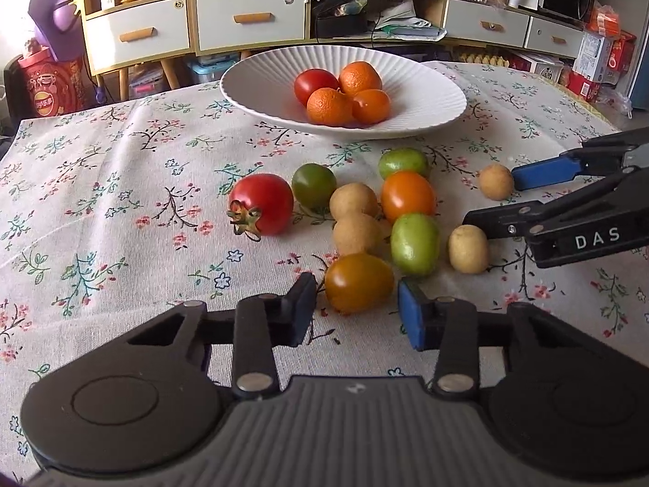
Check whether the width of the green tomato at <416, 237> is under 0.036 meters. Return a boolean.
true
Tell me the distance from the viewpoint to the floral cloth at <115, 229>.
0.178 meters or so.
Quick one: depth of the red tomato at <261, 200>?
The camera is 0.176 meters from the red tomato at <261, 200>.
